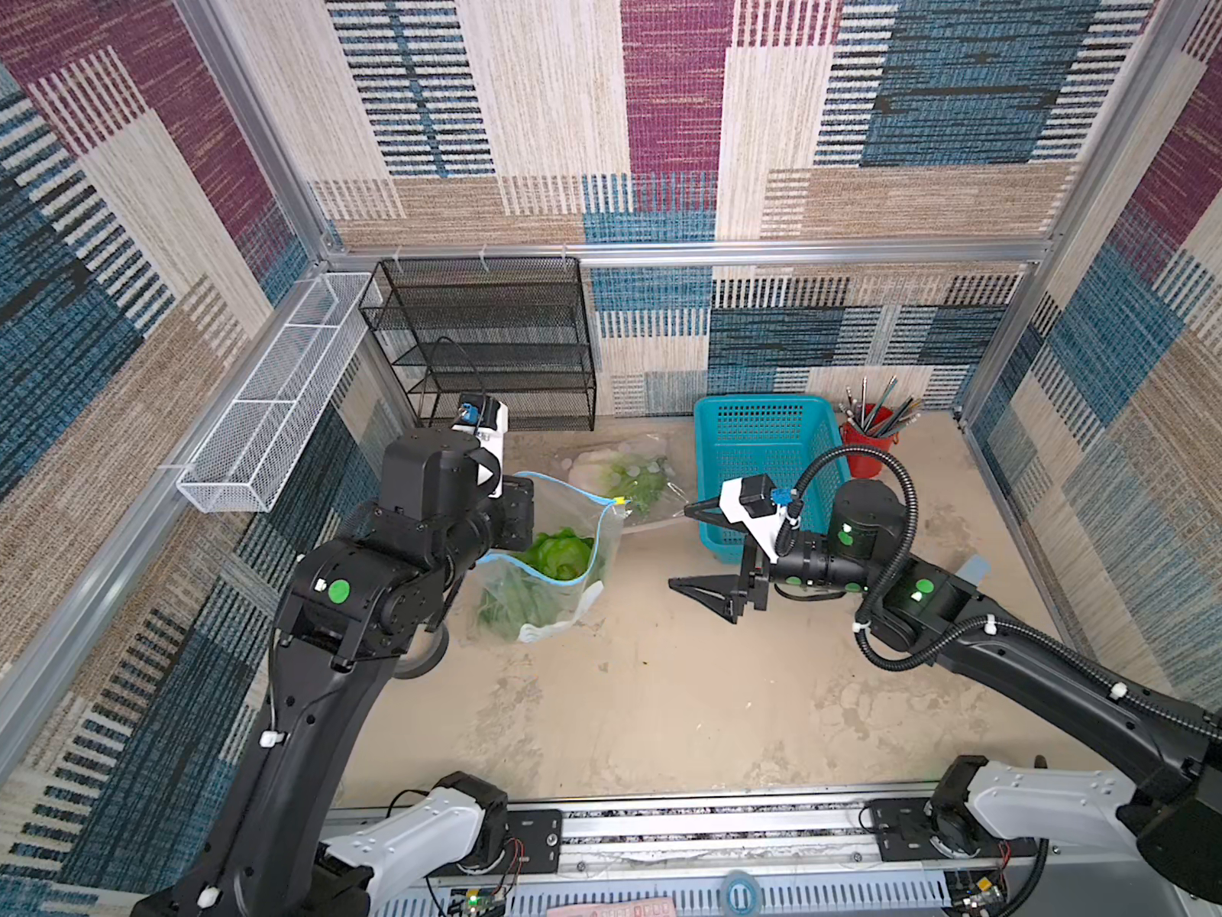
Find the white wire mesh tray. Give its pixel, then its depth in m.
(299, 371), 0.829 m
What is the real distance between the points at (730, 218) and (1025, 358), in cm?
60.3
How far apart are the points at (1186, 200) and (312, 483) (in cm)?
128.6
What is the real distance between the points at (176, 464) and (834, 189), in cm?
94.9
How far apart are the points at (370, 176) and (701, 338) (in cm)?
59.9
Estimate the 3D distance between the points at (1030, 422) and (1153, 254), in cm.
34.5
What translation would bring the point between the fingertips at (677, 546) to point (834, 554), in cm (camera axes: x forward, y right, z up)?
-7.2, 14.9, 0.1
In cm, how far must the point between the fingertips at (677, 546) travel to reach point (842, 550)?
17.5
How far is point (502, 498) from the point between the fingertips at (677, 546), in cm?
19.4
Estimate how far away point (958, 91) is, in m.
0.793
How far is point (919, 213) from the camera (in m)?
0.926
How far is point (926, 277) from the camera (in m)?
1.026
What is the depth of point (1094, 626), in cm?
91.4
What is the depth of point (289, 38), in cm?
73.0
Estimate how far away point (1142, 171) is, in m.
0.797
